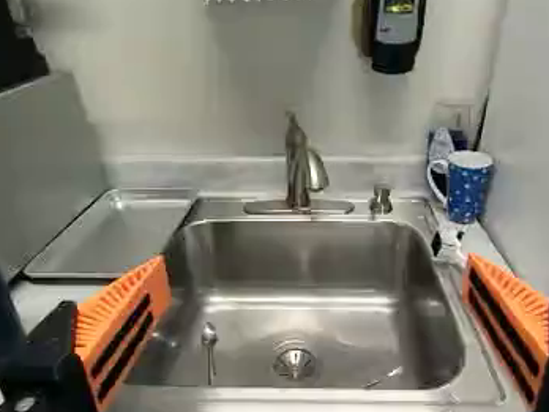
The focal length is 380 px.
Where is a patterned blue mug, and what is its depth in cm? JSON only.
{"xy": [467, 168], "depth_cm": 76.1}
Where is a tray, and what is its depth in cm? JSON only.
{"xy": [128, 226], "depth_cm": 84.8}
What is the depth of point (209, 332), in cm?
82.4
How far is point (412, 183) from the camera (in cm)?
95.2
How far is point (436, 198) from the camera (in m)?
0.931
